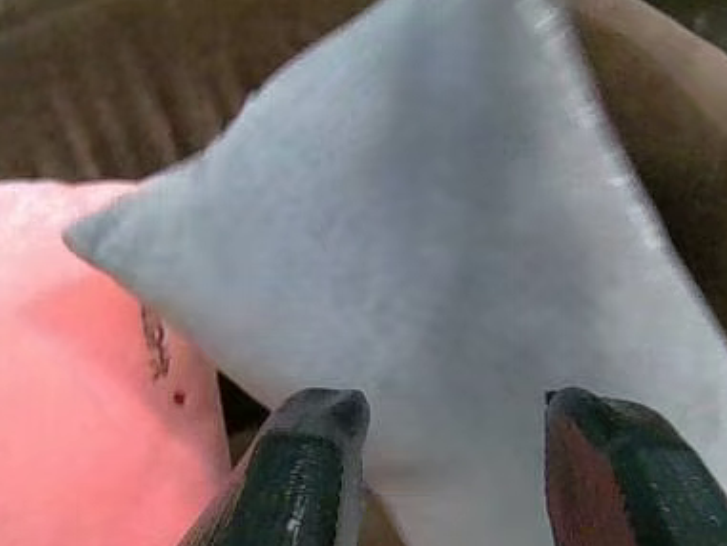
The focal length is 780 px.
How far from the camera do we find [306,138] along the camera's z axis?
0.345 m

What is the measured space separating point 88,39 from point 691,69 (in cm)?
45.9

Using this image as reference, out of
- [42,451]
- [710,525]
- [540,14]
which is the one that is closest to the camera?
[710,525]

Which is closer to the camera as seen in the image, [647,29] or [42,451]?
[42,451]

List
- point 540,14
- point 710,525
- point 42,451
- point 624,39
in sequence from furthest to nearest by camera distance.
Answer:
point 624,39 → point 42,451 → point 540,14 → point 710,525

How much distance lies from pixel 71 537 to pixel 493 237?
0.284 m

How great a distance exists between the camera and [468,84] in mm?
337

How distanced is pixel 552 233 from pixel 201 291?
163 millimetres

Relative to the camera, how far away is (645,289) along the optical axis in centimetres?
37.8

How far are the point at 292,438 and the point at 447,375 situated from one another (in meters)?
0.297

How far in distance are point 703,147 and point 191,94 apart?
0.389 m

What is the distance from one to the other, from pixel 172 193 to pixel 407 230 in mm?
105

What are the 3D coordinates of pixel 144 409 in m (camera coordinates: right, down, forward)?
(-0.131, 0.082, 0.466)

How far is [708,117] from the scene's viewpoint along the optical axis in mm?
559

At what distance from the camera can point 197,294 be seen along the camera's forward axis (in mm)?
360

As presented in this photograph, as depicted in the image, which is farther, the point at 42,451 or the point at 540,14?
the point at 42,451

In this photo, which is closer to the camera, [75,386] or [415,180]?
[415,180]

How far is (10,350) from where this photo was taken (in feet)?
1.468

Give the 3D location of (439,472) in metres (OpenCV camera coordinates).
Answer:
(0.039, 0.102, 0.390)

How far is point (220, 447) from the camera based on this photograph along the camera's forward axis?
20.31 inches

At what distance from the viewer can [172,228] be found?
13.88 inches

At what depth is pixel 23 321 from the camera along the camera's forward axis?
456 mm

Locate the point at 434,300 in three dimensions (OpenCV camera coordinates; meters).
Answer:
(0.033, 0.013, 0.361)
